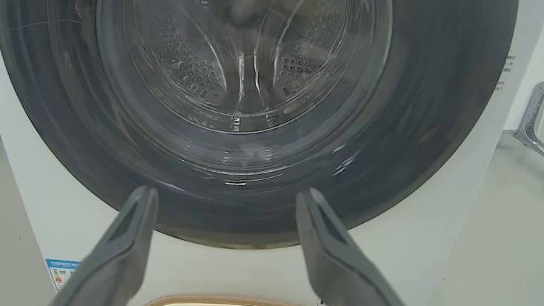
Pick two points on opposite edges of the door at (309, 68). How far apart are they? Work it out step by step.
Real span ≈ 46.0 cm
Opposite edges: (6, 68), (500, 68)
Span in pixels = 500 − 6 = 494 px
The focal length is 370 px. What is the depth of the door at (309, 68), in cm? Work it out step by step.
Depth = focal length × real span ÷ span in pixels = 370 × 46.0 ÷ 494 = 34.5 cm
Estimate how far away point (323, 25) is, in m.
0.37
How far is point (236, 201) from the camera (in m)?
0.43
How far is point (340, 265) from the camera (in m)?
0.08
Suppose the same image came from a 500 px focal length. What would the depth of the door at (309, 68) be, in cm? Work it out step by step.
Depth = focal length × real span ÷ span in pixels = 500 × 46.0 ÷ 494 = 46.6 cm
